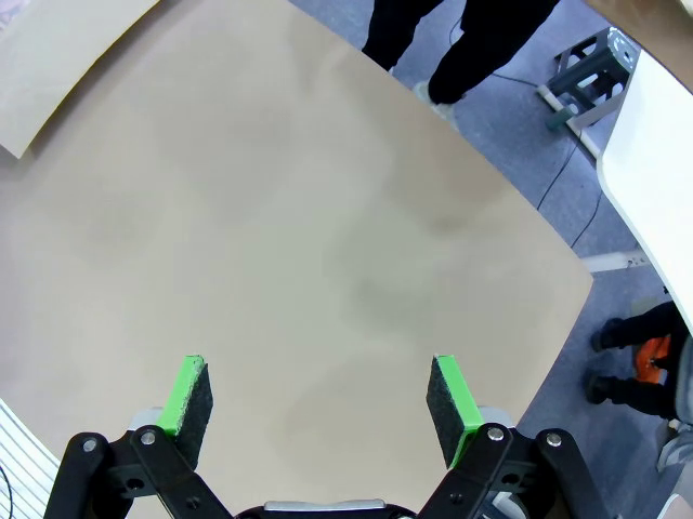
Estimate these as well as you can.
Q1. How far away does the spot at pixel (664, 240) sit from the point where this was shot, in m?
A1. Around 0.55 meters.

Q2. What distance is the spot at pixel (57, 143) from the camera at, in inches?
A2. Its depth is about 13 inches.

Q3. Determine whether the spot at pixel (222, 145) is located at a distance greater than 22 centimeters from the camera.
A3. yes

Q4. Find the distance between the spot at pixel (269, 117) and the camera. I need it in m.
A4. Approximately 0.40 meters.

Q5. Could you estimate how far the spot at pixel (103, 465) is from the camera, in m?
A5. I'd say 0.08 meters.

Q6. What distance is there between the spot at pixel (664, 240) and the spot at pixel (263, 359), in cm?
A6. Just about 70 centimeters.

